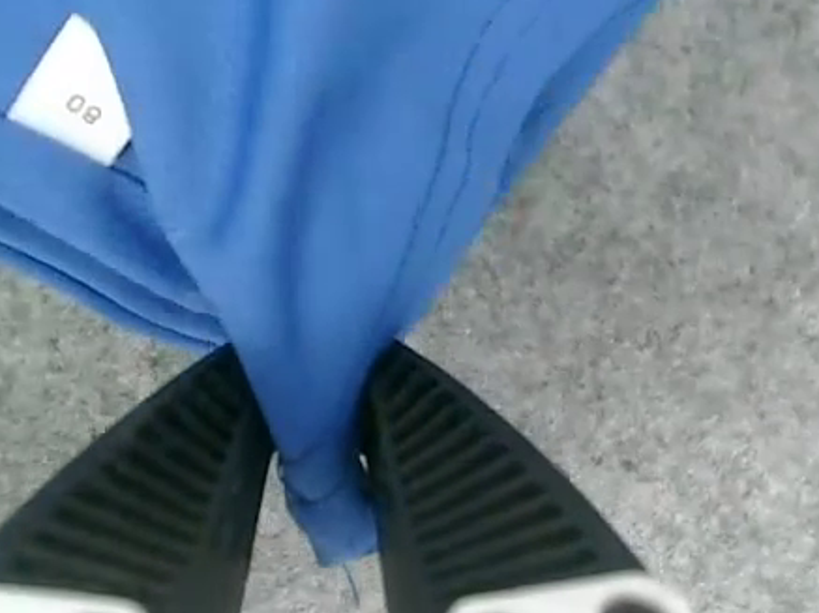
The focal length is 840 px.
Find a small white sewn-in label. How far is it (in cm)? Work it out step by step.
Position in the image: (70, 104)
Edge pixels: (39, 64), (126, 120)
Size in the image = sqrt((126 - 39)^2 + (120 - 64)^2) = 103 px
Real size: about 1.6 cm
Distance = focal length * real size / size in the image = 840 * 1.6 / 103 = 13.0 cm
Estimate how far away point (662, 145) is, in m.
0.176
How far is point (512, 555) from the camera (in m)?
0.084
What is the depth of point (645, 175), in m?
0.178
